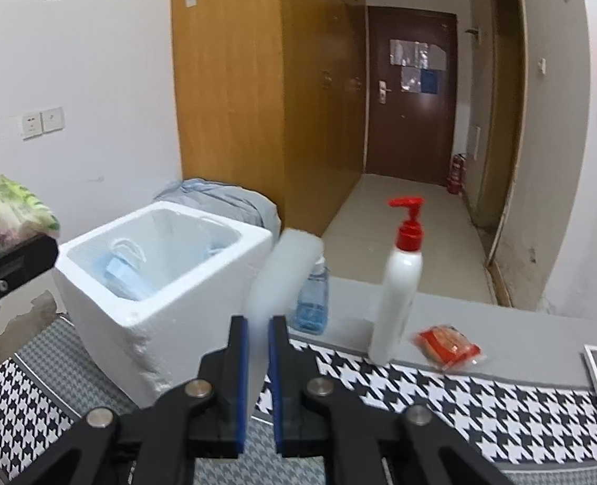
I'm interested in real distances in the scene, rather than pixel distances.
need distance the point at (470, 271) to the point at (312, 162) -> 125.9 centimetres
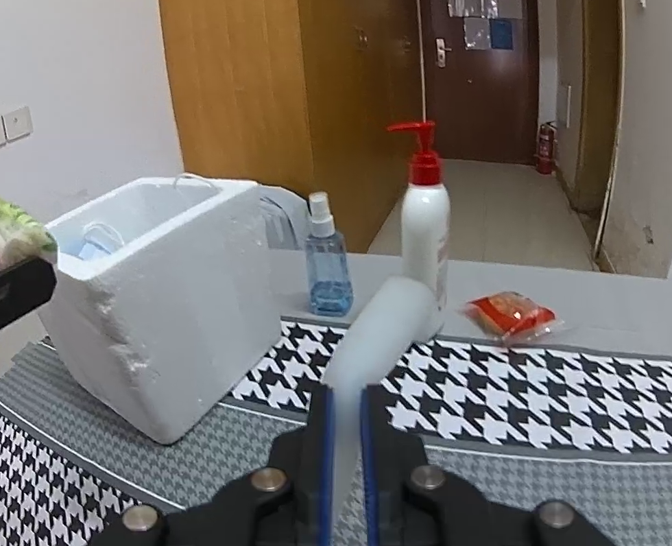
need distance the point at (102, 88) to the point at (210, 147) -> 51.4 centimetres
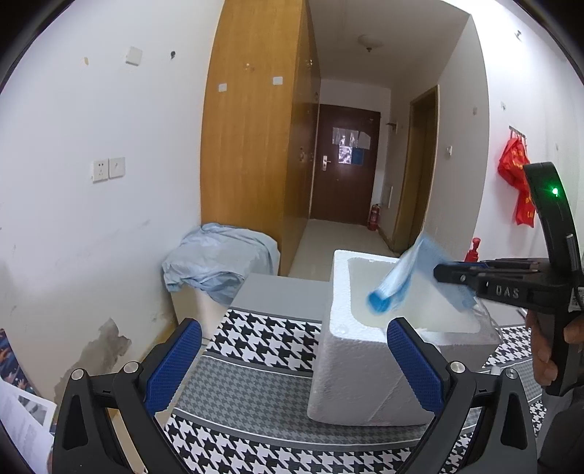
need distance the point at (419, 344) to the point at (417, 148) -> 293.5 centimetres
